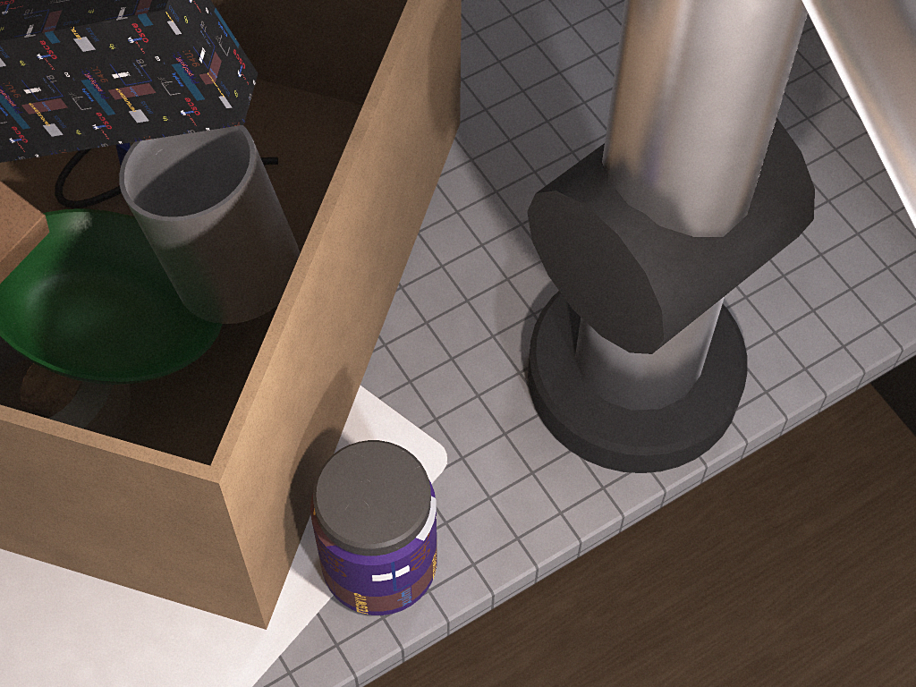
When you look at this picture and think about how far things are from the camera, which would you say is nearer, the bowl at pixel (99, 304) or the jar at pixel (375, 527)? Format: JSON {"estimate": "jar"}
When you look at this picture and think about how far things are from the camera, which would you say is nearer, pixel (741, 679) or pixel (287, 464)? Format: JSON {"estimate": "pixel (287, 464)"}
When you look at this picture and think about how far things are from the camera, which would you say is nearer, pixel (350, 546) or pixel (348, 436)? Format: JSON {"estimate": "pixel (350, 546)"}
The mug at pixel (220, 241) to pixel (63, 295), how far in centimetres? Format: JSON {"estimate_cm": 14.1}
what's the real distance the jar at pixel (375, 527) to the bowl at pixel (99, 304)
(in centimetres) Format: JSON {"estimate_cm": 26.1}
Depth to the mug at pixel (220, 241), please. (in centimetres) Format: JSON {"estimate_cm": 90.0}
